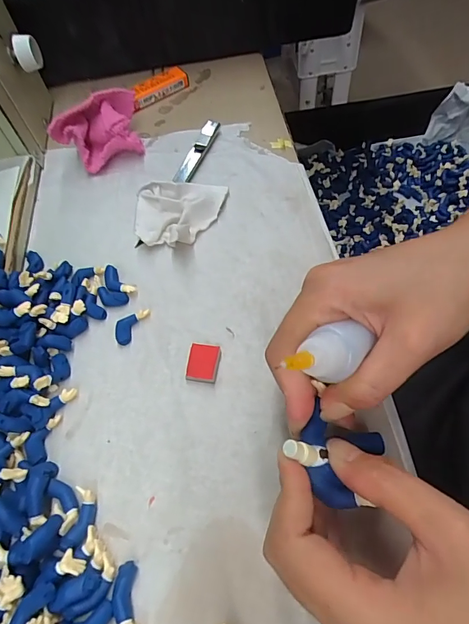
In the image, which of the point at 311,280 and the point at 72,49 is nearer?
the point at 311,280

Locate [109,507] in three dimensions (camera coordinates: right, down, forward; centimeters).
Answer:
(-6.5, 10.2, 20.9)

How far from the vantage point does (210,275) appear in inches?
10.97

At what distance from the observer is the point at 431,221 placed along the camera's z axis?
565mm

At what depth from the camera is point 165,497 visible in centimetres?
20.9

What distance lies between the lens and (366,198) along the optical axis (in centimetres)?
61.3

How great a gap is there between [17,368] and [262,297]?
0.508 ft

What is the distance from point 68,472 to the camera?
0.719ft

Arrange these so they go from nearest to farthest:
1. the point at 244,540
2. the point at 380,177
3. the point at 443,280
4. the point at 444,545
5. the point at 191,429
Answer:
1. the point at 444,545
2. the point at 443,280
3. the point at 244,540
4. the point at 191,429
5. the point at 380,177

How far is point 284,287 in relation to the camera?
0.873ft

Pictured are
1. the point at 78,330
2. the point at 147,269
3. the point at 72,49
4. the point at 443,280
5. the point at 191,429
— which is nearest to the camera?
the point at 443,280

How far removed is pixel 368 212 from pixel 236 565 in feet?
1.71

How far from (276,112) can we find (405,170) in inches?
14.08

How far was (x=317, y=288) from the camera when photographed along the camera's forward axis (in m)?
0.17

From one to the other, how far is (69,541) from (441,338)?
19.4 centimetres

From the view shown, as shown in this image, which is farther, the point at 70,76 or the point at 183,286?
the point at 70,76

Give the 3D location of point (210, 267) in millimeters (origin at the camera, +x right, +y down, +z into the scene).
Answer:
(-17, -31, 282)

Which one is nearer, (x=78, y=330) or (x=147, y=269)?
(x=78, y=330)

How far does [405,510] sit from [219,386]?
12.0cm

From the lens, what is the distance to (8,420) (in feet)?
0.73

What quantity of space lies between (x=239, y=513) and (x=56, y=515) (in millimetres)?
90

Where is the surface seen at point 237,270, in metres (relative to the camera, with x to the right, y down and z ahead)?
(0.002, -0.029, 0.279)

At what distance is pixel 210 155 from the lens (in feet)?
1.12
